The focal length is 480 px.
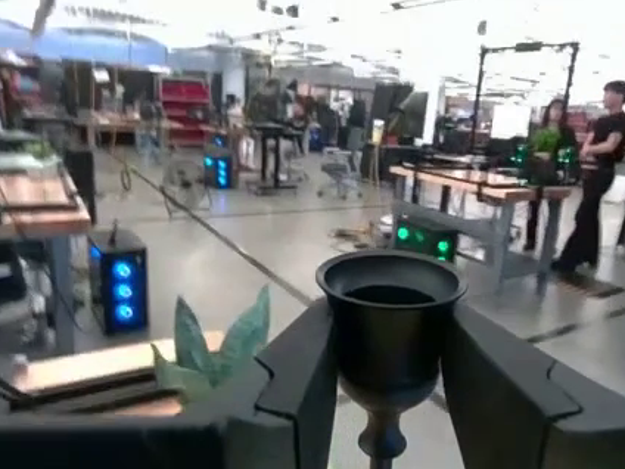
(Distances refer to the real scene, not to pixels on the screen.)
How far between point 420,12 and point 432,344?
5.882m

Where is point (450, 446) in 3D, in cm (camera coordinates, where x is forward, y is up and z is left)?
(188.7, -85.7, -56.0)

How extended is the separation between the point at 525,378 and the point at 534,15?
5.798 metres

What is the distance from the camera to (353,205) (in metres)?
5.860

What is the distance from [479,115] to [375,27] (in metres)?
1.946

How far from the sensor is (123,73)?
565.1 centimetres

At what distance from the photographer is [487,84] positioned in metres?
4.218

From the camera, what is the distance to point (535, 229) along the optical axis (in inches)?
148.89

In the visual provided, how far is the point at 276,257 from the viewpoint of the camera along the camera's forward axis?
13.255ft

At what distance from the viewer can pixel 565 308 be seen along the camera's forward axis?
129.46 inches

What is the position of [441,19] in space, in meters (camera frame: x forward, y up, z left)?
(5.257, 2.398, -1.448)

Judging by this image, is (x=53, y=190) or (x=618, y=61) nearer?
(x=53, y=190)

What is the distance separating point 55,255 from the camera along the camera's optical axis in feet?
6.345

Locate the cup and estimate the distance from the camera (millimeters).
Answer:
(386, 323), 95 millimeters

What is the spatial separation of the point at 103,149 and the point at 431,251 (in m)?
4.250

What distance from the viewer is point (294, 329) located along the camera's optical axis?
86 mm

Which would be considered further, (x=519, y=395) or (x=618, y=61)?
(x=618, y=61)
